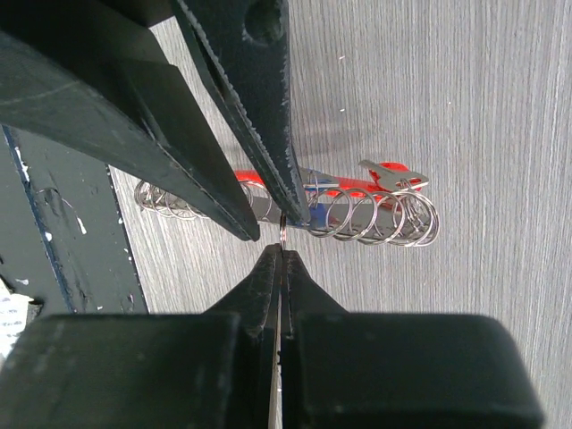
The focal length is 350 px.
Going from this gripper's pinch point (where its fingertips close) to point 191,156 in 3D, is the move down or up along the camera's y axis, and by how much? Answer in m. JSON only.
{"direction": "up", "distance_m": 0.033}

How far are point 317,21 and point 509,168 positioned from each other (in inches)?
7.14

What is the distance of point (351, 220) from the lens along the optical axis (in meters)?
0.14

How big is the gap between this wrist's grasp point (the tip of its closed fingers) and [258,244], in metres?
0.13

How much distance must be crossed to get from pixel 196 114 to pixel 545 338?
37.0cm

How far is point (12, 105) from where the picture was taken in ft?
0.19

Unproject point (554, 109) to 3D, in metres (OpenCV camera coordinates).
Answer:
(0.197, -0.077, 0.256)

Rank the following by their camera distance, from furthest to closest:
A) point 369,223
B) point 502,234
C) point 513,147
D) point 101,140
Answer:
point 502,234, point 513,147, point 369,223, point 101,140

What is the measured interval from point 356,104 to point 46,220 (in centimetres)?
24.3

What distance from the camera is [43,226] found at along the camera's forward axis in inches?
10.24

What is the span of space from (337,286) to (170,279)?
0.446 feet

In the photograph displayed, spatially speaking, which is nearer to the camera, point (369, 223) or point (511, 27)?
point (369, 223)

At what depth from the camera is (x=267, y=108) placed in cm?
8.0

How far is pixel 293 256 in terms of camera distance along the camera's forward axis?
0.13 metres

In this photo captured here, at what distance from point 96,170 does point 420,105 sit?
0.24m

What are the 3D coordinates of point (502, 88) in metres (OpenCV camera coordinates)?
(0.155, -0.090, 0.249)

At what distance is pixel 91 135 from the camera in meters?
0.07

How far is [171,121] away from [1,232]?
0.837 feet

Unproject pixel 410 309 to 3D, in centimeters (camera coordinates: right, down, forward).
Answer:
(10.7, 8.3, 30.1)

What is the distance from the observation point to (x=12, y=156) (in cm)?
24.1

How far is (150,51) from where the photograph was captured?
0.10 meters

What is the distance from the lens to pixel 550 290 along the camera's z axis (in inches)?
11.98

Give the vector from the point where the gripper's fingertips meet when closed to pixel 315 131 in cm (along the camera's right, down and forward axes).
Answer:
(2.3, -7.7, 10.2)

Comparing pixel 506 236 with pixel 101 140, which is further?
pixel 506 236

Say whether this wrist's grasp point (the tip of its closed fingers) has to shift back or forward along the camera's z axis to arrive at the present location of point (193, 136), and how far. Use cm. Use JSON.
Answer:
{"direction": "back", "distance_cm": 4.9}

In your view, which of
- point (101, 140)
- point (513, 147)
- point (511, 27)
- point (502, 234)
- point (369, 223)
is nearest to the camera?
point (101, 140)

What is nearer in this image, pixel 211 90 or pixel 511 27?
pixel 211 90
